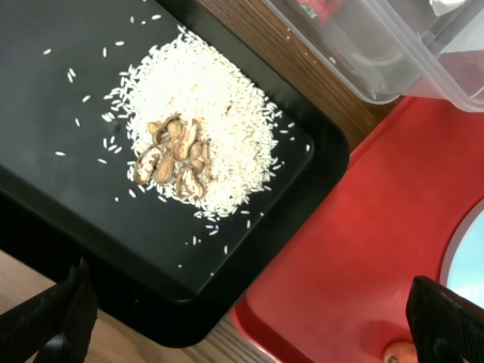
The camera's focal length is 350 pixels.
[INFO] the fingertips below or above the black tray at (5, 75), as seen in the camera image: below
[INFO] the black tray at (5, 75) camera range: 22.0 centimetres
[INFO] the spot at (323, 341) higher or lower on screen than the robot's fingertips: lower
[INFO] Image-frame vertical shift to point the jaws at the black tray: up
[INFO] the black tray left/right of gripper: left
